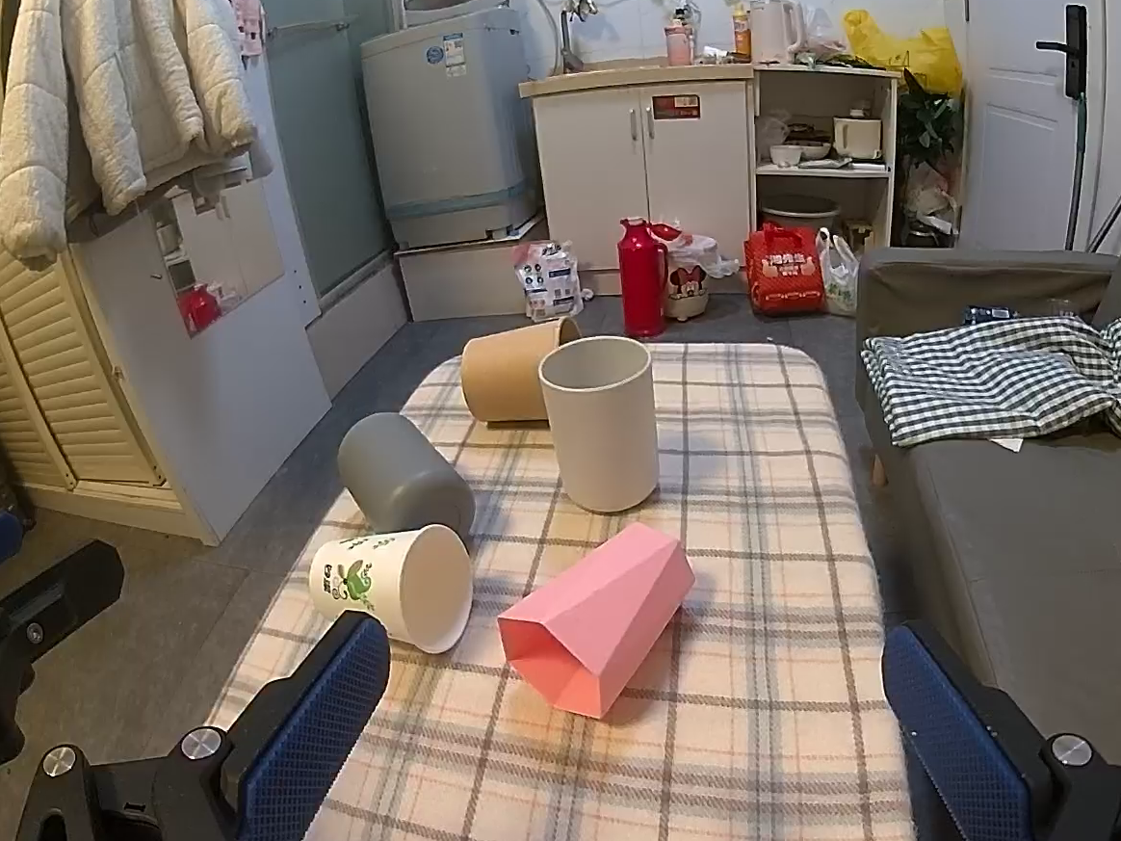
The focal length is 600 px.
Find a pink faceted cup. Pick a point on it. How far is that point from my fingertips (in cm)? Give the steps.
Where the fingertips would meet: pixel (644, 611), depth ≈ 12.9 cm
Pink faceted cup: pixel (601, 620), depth ≈ 26.8 cm
Forward = object depth − fingertip depth = 26.8 − 12.9 = 13.9 cm
Right of the fingertips ≈ -1.9 cm
Down from the fingertips ≈ 4.4 cm
Straight-line distance = √(forward² + right² + down²) = √(13.9² + (-1.9)² + 4.4²) = 14.7 cm
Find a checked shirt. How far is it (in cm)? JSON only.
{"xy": [1026, 380], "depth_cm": 78.1}
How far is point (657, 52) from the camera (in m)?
1.860
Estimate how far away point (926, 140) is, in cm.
164.9
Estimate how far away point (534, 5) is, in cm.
177.8
